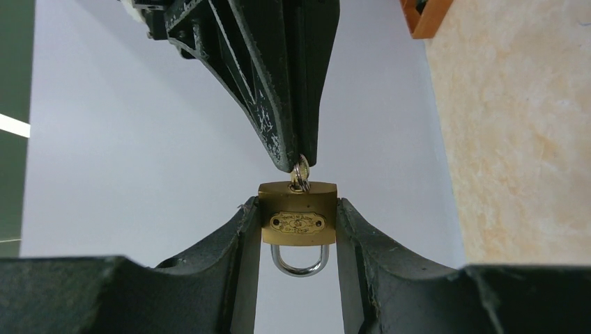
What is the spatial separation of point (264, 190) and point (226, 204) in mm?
550

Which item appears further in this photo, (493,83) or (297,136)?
(493,83)

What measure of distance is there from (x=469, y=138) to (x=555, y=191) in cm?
19.7

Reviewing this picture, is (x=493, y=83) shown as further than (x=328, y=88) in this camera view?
No

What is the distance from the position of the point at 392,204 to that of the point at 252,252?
61.7cm

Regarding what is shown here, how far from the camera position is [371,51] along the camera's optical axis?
73.2 centimetres

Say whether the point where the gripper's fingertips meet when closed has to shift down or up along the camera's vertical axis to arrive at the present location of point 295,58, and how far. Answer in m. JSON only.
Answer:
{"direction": "up", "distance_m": 0.063}

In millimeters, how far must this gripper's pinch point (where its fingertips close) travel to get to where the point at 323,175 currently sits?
537

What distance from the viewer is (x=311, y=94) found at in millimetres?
126

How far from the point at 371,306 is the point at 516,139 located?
49.8cm

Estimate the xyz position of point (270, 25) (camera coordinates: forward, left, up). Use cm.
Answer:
(11.0, 1.1, 5.2)

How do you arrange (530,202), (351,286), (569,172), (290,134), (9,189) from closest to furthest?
(351,286), (290,134), (569,172), (530,202), (9,189)

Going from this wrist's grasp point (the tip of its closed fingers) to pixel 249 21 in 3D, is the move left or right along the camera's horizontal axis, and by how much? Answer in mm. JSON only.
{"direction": "left", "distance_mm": 18}

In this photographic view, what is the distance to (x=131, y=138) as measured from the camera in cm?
67.6

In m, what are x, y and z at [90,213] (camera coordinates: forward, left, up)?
(0.646, 0.454, -0.102)

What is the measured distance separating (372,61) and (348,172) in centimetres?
28.1

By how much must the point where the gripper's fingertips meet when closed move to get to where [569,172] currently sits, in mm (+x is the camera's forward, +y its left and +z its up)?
(221, -335, 13)

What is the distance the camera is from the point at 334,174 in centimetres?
68.5

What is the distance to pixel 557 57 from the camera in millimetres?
373

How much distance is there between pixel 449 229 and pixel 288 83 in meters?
0.663

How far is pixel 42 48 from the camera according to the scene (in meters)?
0.706

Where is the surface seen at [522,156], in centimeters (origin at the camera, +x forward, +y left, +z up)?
(44.2, -32.9, 1.5)

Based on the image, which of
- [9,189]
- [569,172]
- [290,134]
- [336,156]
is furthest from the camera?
[9,189]

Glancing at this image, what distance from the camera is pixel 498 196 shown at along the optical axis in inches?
19.81

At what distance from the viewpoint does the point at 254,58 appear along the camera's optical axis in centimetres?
11.1

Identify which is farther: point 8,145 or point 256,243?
point 8,145

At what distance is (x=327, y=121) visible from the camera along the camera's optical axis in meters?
0.703
